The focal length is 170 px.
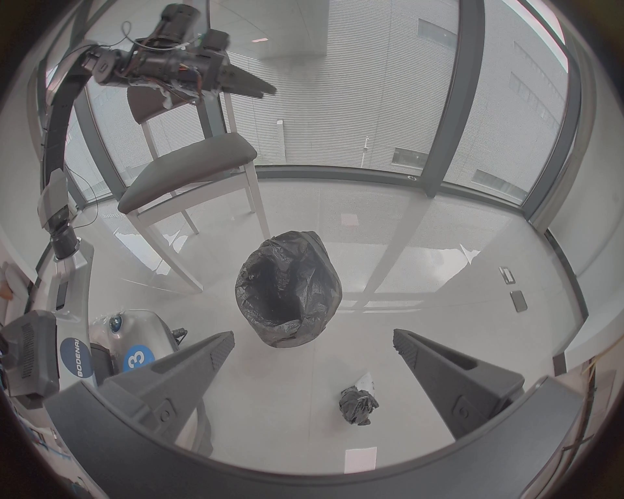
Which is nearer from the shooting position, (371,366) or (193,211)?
(371,366)

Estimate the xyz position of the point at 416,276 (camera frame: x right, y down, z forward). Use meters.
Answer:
(0.444, 0.117, 0.641)

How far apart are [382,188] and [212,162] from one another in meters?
1.041

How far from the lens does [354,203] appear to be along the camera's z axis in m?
0.942

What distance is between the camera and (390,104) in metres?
0.757

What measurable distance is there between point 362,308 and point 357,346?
0.132 metres

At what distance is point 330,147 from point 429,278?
975 mm

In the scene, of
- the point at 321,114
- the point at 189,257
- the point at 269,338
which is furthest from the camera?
the point at 321,114

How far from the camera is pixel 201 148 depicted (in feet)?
1.356

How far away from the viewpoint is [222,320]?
0.523 meters

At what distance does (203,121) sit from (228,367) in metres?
1.219

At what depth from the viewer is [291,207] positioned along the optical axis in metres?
0.916

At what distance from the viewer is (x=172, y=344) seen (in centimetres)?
29.8

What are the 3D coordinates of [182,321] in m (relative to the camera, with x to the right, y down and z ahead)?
(-0.496, 0.273, 0.505)

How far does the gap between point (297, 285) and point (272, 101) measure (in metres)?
1.078

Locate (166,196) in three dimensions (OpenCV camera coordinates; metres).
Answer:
(-0.347, -0.124, 0.308)

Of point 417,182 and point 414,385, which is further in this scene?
point 417,182

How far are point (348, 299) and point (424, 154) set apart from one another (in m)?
1.143

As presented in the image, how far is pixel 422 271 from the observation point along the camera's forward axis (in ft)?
2.149

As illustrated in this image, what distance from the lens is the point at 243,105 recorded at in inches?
31.56

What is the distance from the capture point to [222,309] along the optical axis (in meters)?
0.549

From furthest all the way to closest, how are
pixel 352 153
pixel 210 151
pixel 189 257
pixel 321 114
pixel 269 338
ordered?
1. pixel 352 153
2. pixel 321 114
3. pixel 189 257
4. pixel 210 151
5. pixel 269 338

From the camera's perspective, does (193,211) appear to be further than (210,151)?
Yes
